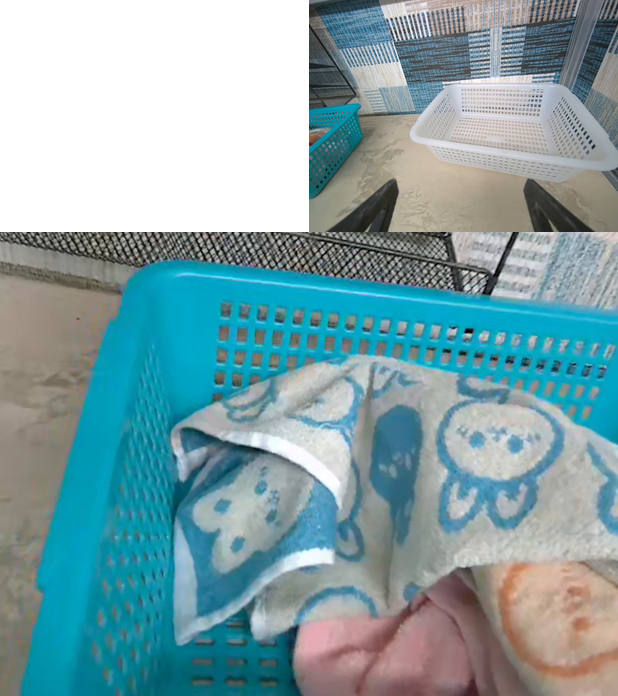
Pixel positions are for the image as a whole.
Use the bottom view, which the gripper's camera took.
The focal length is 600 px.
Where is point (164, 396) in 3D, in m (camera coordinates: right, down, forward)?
(-0.080, -0.036, 0.327)

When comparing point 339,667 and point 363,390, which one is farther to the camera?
point 363,390

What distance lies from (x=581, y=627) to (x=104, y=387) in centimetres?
19.8

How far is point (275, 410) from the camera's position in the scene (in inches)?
12.07

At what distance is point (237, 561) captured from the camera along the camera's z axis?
0.965 ft

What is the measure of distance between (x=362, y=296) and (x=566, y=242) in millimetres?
247

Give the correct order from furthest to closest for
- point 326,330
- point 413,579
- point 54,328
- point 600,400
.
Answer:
point 54,328
point 600,400
point 326,330
point 413,579

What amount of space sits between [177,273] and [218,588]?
0.513ft

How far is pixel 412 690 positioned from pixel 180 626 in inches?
4.28

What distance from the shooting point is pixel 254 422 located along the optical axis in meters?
0.30

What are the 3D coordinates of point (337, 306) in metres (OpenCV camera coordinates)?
(0.015, -0.087, 0.344)

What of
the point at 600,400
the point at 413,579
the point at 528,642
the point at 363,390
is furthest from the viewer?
the point at 600,400

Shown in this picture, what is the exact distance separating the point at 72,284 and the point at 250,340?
8.80 inches

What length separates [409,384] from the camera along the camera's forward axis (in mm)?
301

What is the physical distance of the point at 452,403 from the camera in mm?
273

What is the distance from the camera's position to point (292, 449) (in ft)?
0.92

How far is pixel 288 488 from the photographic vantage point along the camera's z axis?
29.1 centimetres

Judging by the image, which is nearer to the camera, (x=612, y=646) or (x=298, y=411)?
(x=612, y=646)

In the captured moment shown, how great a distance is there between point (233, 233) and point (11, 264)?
204 mm

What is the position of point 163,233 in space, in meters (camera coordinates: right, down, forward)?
(-0.115, -0.171, 0.454)

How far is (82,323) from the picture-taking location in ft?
1.47

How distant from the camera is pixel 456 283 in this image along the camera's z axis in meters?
0.43

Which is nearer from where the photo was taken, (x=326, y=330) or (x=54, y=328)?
(x=326, y=330)
